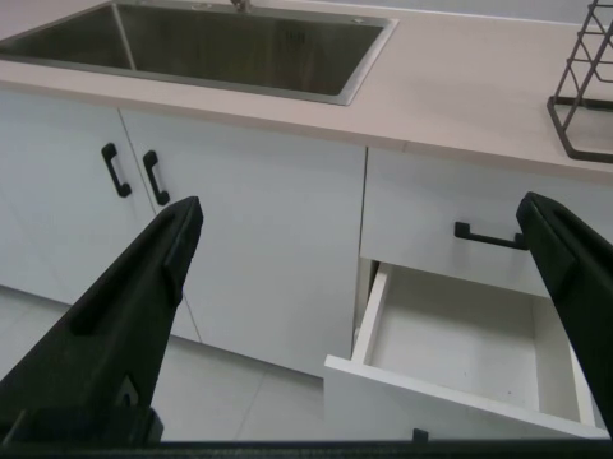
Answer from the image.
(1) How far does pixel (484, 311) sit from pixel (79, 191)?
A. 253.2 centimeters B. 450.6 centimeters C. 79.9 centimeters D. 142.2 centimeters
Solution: C
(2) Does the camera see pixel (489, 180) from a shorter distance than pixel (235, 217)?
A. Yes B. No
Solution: A
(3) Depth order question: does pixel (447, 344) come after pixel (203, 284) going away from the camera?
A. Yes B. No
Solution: B
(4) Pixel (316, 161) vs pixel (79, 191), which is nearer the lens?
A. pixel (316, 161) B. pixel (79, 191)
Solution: A
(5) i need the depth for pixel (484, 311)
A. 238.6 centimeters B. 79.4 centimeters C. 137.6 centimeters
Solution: B
